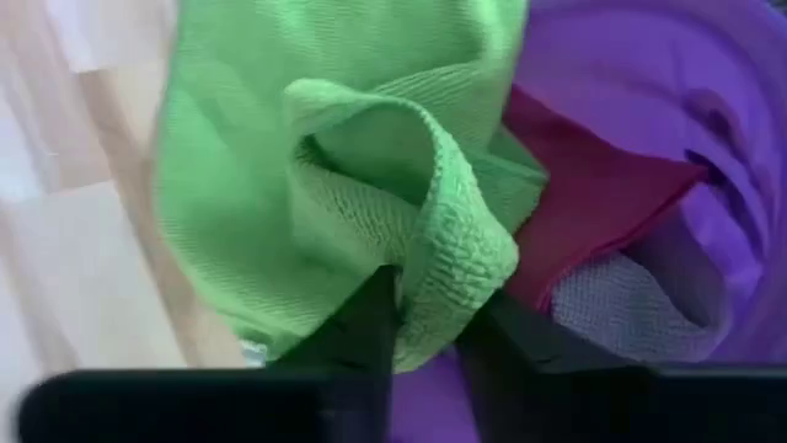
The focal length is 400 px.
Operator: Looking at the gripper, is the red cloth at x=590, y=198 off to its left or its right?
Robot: Relative to the end effector, the red cloth at x=590, y=198 falls on the right.
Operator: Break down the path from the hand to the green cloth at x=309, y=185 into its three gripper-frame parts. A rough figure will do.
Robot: Reaching the green cloth at x=309, y=185 means the fingers travel 4 cm to the left, 2 cm up and 3 cm forward.
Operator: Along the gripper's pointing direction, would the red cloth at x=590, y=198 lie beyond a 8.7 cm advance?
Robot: no
